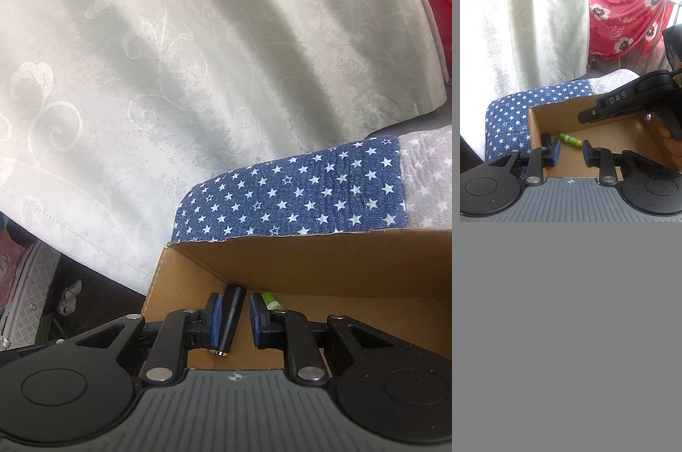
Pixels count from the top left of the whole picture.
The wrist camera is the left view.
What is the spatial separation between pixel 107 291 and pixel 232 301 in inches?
54.78

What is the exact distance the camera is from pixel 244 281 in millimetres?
252

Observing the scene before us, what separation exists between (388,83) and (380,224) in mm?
737

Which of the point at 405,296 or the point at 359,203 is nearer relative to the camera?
the point at 405,296

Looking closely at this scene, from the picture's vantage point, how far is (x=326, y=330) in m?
0.082

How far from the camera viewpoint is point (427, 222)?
0.643ft

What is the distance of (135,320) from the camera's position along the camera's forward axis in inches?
3.29

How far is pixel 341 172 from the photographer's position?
28.9 cm

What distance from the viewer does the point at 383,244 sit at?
0.418ft

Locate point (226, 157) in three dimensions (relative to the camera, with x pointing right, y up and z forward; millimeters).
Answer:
(0, 137, 509)

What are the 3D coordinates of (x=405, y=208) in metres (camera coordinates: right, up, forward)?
(0.182, 0.020, 0.218)

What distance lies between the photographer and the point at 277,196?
0.328m

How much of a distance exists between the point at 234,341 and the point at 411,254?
0.197 m

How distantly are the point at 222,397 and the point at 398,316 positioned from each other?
0.197 metres

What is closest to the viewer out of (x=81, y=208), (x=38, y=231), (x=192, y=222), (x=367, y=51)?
(x=38, y=231)

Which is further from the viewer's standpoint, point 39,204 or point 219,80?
point 219,80

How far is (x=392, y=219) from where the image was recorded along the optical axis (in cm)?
22.3
